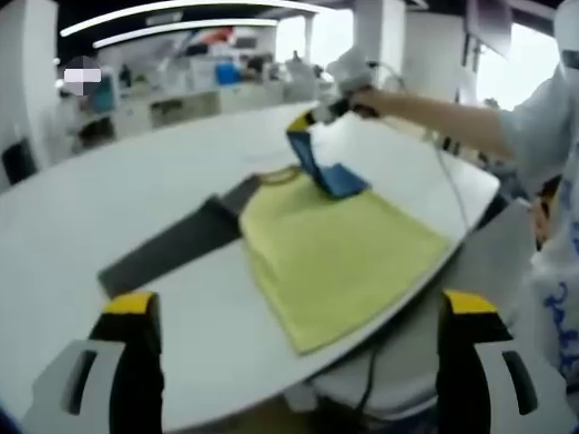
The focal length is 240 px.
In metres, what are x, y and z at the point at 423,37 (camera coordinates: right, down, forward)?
(2.792, -3.683, 3.258)

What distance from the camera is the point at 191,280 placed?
355mm

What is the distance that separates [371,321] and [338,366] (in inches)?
3.31

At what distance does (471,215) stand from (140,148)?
1179mm

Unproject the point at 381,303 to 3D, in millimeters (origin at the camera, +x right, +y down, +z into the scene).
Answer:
(136, 133, 323)

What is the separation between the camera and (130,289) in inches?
12.72

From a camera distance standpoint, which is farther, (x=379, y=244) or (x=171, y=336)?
(x=379, y=244)

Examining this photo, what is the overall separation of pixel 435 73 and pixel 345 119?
4.316 meters

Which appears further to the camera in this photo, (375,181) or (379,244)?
(375,181)

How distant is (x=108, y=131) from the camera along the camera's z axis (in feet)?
9.226

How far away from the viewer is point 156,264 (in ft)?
1.223

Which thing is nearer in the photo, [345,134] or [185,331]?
[185,331]

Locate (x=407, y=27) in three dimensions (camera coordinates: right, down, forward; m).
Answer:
(2.549, -4.034, 3.381)

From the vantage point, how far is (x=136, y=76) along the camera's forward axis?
4.052 metres

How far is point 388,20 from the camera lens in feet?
9.760

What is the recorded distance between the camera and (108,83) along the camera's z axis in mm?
1459

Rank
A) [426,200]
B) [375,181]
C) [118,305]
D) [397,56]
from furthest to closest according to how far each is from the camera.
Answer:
[397,56] → [375,181] → [426,200] → [118,305]

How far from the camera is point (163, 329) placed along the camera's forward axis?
0.280 meters

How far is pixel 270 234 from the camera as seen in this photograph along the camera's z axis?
17.41 inches

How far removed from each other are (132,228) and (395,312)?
0.533 metres

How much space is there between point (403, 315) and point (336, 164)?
19.01 inches

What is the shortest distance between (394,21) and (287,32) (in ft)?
8.866

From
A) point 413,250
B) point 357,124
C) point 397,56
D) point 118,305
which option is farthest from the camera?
point 397,56
